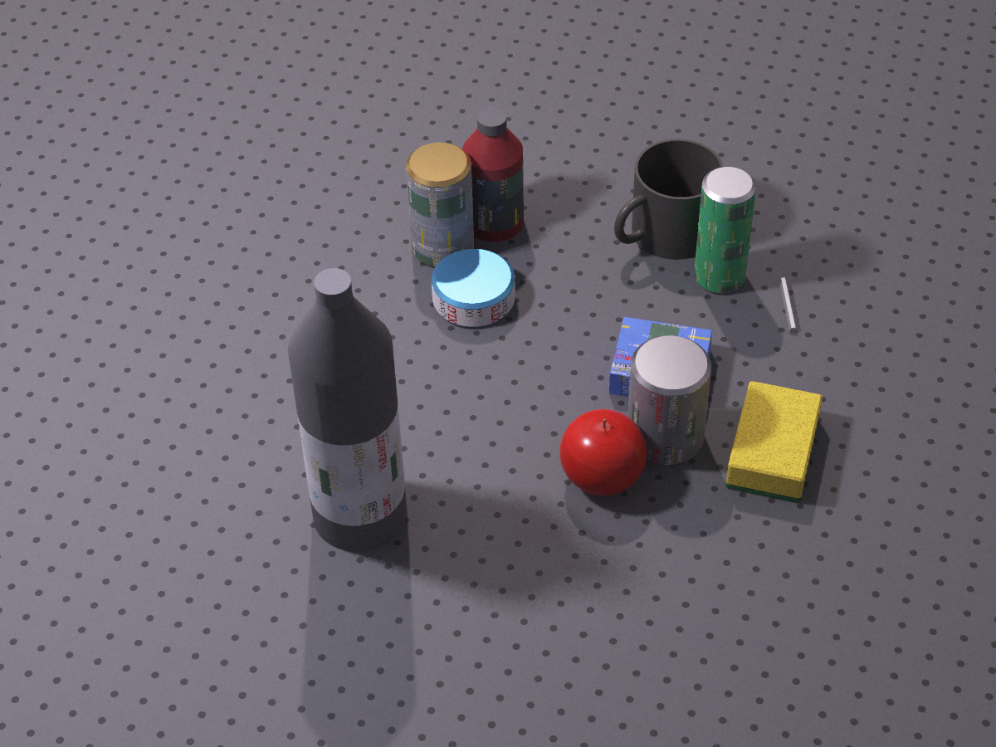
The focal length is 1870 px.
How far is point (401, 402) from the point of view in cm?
183.4

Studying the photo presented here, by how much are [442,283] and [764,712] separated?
0.56m

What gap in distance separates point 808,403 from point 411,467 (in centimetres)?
38.3

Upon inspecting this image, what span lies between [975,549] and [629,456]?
32.7 centimetres

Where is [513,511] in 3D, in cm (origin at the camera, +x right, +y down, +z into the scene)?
(1.4, 12.9, 174.4)

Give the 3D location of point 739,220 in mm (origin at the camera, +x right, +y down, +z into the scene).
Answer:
(238, -151, 1844)

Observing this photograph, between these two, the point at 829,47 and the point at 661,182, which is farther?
the point at 829,47

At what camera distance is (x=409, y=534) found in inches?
68.03

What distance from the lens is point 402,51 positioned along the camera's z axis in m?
2.19

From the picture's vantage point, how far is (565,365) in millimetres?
1863

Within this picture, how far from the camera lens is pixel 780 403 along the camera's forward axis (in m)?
1.78

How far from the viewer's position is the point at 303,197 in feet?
6.66

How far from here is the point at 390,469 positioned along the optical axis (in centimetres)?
165.3

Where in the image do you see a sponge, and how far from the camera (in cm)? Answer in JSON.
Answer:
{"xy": [773, 441], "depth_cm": 174.8}

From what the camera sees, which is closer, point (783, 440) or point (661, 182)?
point (783, 440)

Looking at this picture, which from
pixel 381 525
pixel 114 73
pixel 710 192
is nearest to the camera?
pixel 381 525

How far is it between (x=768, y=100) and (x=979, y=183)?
10.14 inches

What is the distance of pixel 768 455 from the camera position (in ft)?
5.70
